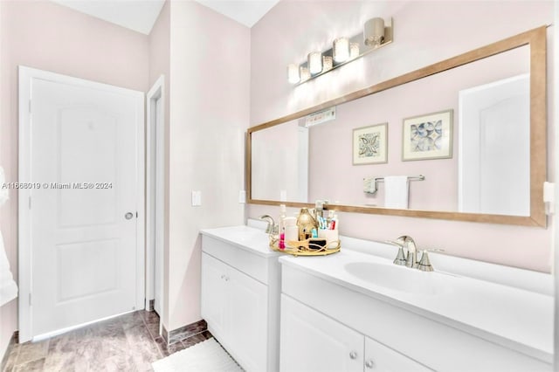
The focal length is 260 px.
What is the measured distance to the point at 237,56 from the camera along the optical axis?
7.77 ft

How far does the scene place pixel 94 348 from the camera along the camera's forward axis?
1.92 m

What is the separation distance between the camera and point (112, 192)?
237 centimetres

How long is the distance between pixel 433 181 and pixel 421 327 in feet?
2.19

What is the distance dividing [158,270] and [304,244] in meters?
1.75

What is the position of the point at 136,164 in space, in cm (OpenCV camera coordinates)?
(-136, -20, 248)

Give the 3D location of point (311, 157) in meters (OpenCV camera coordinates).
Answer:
(0.22, -0.20, 1.80)

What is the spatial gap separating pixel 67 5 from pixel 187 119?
1.46 m

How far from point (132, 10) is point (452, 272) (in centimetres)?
296

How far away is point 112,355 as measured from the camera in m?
1.84

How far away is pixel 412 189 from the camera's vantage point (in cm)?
128

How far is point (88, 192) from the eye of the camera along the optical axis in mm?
2268

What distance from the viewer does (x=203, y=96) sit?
2.14 meters

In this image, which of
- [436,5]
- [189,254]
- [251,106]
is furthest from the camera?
[251,106]

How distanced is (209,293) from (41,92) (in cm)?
208

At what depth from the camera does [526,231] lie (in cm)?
95

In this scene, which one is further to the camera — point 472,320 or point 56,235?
point 56,235

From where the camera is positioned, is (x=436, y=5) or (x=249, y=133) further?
(x=249, y=133)

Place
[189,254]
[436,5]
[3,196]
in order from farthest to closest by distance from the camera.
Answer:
[189,254]
[3,196]
[436,5]

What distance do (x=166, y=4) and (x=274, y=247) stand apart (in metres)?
2.09

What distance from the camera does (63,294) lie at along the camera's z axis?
2.17 meters

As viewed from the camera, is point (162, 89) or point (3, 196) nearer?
point (3, 196)

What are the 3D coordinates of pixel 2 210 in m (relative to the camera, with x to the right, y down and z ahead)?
(-1.94, 0.17, 1.82)
